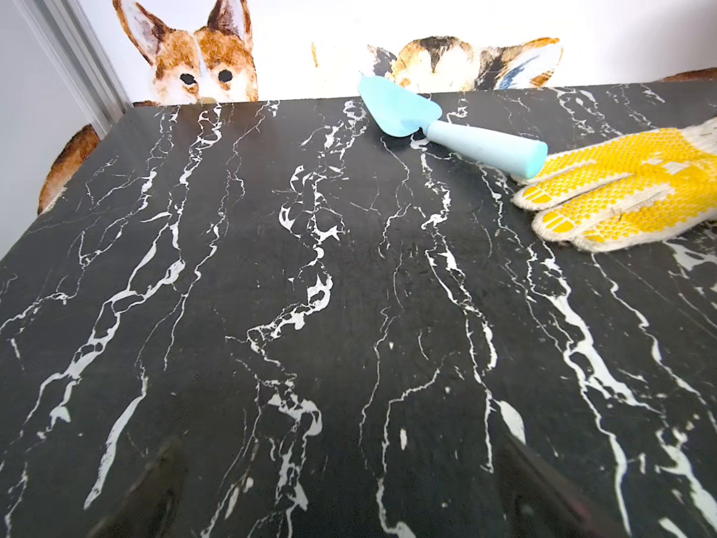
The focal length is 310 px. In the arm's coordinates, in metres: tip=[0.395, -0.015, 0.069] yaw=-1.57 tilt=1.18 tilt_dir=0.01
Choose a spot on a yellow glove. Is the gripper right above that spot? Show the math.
Yellow glove: pixel (652, 190)
Spot straight below the gripper: (348, 487)
Gap right in the image ≈ 0.212 m
Gap up in the image ≈ 0.156 m
Image right, in the arm's axes = (cos(yaw), sin(yaw)) = (cos(-1.57), sin(-1.57)) = (0.001, -1.000)
Image up, in the arm's axes = (-sin(yaw), cos(yaw)) = (1.000, 0.001)
Move = gap right × image right + gap up × image up = 0.212 × (0.001, -1.000) + 0.156 × (1.000, 0.001) = (0.156, -0.212) m
New position = tip + move = (0.395, -0.015) + (0.156, -0.212) = (0.551, -0.227) m
Length of the move = √(0.156² + (-0.212)²) = 0.263 m
Lined up (within 0.02 m)? 0.263 ≥ 0.02, so no
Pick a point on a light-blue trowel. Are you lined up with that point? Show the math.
Light-blue trowel: pixel (440, 127)
Spot straight below the gripper: (348, 487)
Gap right in the image ≈ 0.088 m
Gap up in the image ≈ 0.256 m
Image right, in the arm's axes = (cos(yaw), sin(yaw)) = (cos(-1.57), sin(-1.57)) = (0.001, -1.000)
Image up, in the arm's axes = (-sin(yaw), cos(yaw)) = (1.000, 0.001)
Move = gap right × image right + gap up × image up = 0.088 × (0.001, -1.000) + 0.256 × (1.000, 0.001) = (0.256, -0.088) m
New position = tip + move = (0.395, -0.015) + (0.256, -0.088) = (0.651, -0.103) m
Length of the move = √(0.256² + (-0.088)²) = 0.271 m
Lined up (within 0.02 m)? 0.271 ≥ 0.02, so no
